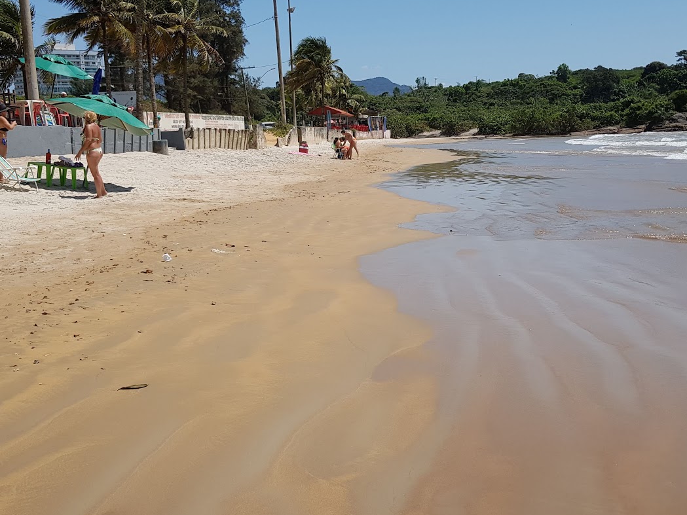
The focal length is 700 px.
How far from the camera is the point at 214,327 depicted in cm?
459

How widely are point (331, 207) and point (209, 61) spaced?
25.6 meters

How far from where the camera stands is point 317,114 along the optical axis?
162 feet

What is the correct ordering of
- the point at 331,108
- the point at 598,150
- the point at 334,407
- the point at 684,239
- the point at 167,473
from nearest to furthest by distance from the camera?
the point at 167,473
the point at 334,407
the point at 684,239
the point at 598,150
the point at 331,108

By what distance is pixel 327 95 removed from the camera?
59786 mm

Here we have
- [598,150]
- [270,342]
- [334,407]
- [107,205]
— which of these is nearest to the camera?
[334,407]

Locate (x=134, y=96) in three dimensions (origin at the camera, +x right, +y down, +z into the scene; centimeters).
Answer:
(-813, -627, 2710)

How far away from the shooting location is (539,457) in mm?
2922

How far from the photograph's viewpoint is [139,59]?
24055 mm

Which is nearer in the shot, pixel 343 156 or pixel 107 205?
pixel 107 205

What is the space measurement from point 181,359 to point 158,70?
131 feet

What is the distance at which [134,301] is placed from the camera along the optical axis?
5138 millimetres

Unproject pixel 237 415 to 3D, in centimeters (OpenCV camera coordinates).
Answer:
(-49, 74, 328)

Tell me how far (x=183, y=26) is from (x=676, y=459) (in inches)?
1315

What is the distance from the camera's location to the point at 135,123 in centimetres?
1217

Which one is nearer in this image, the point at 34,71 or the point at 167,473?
the point at 167,473

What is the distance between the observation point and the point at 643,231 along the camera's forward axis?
8.56 m

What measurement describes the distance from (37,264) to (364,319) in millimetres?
3334

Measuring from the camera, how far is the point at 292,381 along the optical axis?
3.72m

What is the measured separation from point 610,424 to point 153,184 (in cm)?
1183

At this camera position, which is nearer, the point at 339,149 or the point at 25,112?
the point at 25,112

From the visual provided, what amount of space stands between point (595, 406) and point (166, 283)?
357 cm

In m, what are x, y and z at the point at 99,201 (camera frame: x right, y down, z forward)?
(-3.84, -0.88, 10.99)
